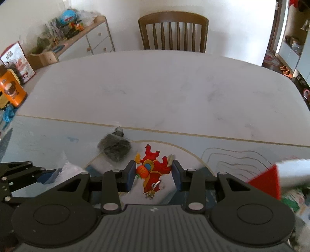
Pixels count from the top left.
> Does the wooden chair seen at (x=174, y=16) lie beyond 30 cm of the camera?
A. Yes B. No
A
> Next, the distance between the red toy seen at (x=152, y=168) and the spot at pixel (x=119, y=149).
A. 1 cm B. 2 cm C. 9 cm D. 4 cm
C
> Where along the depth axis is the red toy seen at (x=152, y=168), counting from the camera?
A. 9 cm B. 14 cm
B
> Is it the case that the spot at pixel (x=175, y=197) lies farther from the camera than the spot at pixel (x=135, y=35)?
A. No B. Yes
A
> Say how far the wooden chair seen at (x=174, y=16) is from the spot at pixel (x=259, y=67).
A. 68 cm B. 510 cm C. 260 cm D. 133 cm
A
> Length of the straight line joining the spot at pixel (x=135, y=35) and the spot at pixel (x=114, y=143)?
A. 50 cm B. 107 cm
B
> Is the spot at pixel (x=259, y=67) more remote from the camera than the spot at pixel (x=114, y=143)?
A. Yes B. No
A
